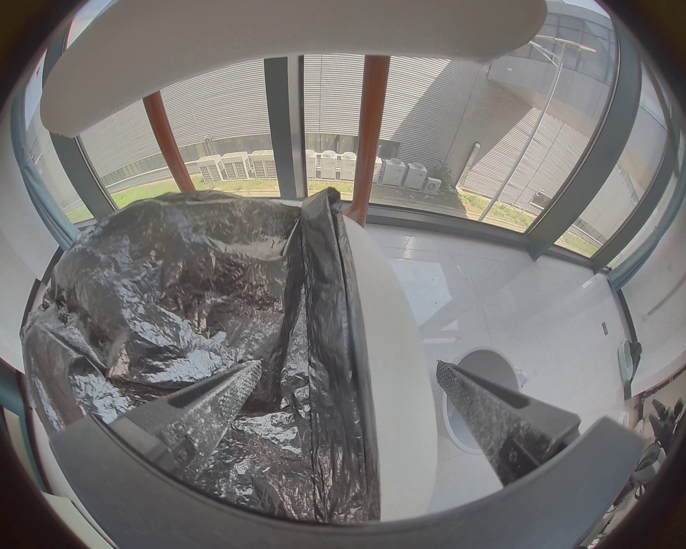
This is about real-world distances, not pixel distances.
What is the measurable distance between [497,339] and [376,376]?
778 mm

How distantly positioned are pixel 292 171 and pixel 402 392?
66.9 cm

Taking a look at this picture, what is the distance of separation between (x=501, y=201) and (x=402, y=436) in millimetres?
1157

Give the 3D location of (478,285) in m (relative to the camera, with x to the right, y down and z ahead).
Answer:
(0.612, 0.051, 0.725)

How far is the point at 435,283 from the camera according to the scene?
710 millimetres

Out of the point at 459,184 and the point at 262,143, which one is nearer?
the point at 262,143

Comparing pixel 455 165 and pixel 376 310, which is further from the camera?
pixel 455 165

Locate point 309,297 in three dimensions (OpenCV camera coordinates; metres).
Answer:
(-0.026, 0.017, 0.140)

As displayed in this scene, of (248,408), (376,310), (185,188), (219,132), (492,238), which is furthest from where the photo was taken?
(492,238)

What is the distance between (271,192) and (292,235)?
75.7 cm

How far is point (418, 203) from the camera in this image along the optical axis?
2.760 feet

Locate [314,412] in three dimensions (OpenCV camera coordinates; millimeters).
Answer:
(-18, 87, 100)

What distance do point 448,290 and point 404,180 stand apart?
0.513 meters

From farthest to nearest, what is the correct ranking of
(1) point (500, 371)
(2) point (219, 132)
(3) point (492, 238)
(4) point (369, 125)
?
(3) point (492, 238) > (2) point (219, 132) > (1) point (500, 371) > (4) point (369, 125)

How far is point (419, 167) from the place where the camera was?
693 mm

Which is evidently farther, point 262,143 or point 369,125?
point 262,143

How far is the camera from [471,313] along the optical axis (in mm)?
646

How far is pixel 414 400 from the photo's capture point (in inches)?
4.78

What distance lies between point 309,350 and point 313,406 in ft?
0.121

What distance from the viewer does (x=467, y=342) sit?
1.895 ft

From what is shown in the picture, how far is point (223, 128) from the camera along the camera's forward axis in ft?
1.682

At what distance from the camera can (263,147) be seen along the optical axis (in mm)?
595

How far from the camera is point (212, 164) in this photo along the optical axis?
24.83 inches
